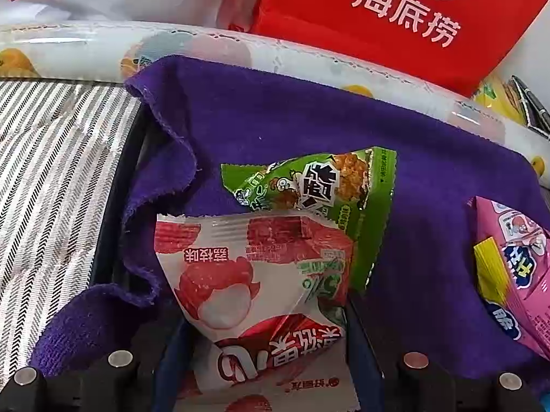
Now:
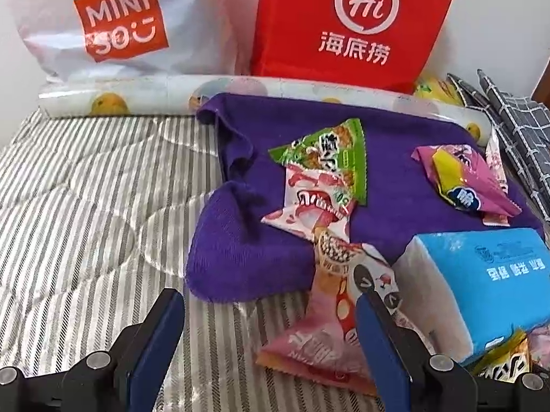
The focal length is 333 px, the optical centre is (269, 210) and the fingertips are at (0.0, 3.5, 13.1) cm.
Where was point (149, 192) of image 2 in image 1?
[17, 232]
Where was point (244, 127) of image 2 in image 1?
[199, 120]
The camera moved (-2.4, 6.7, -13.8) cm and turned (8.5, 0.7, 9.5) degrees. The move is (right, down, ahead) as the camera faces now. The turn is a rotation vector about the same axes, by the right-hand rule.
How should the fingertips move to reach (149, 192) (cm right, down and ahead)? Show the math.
In image 1: (17, 232)
Lens distortion: too large to triangulate
Depth by eye: about 26.5 cm
Right of the camera: about -10.0 cm
Down from the camera: about -1.5 cm
Offset = (right, down, depth) - fingertips = (-10.0, -1.5, 26.5) - (0.0, 3.5, 13.1) = (-10.0, -5.0, 13.4) cm
Between the fingers? no
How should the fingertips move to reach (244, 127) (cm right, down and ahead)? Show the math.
In image 1: (199, 120)
Lens distortion: small
Without the rotation = (199, 120) rotated by (-8.5, -0.7, -9.5) degrees = (187, 184)
Shift in x = 187 - 244 = -57 px
Pixels from centre = 187 - 269 = -82 px
Depth = (focal length * move right - pixels from centre * move ahead) / shift = (333 * (-2.4) - (-82) * (-13.8)) / (-57) = (-799.2 - 1131.6) / (-57) = -1930.8 / (-57) = 33.9 cm
Right of the camera: about -2.7 cm
Down from the camera: about -8.7 cm
Offset = (right, down, depth) - fingertips = (-2.7, -8.7, 33.9) - (0.0, 3.5, 13.1) = (-2.7, -12.2, 20.8) cm
Between the fingers? no
